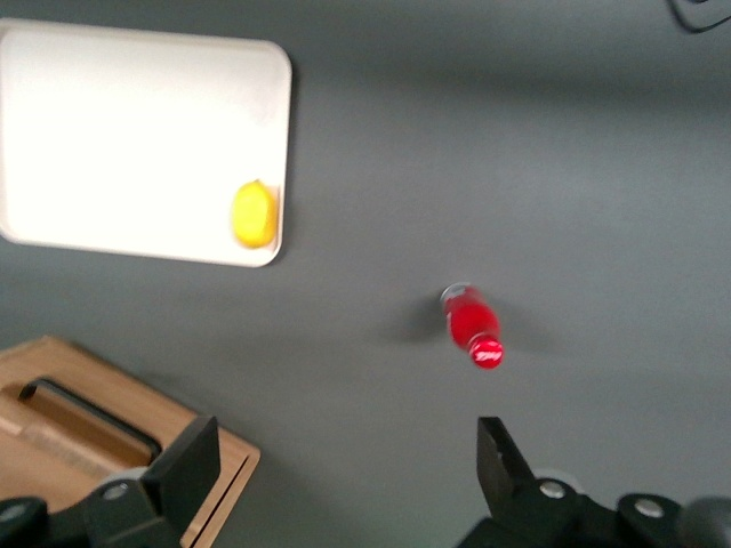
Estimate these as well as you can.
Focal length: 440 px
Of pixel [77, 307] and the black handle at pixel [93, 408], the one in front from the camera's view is the black handle at pixel [93, 408].
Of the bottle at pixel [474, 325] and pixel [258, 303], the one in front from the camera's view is the bottle at pixel [474, 325].
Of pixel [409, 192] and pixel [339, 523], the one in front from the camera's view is pixel [409, 192].
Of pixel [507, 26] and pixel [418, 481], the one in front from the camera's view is pixel [507, 26].
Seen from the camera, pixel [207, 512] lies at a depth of 48.5 centimetres.
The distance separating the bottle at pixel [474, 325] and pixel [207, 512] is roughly 35.9 centimetres.
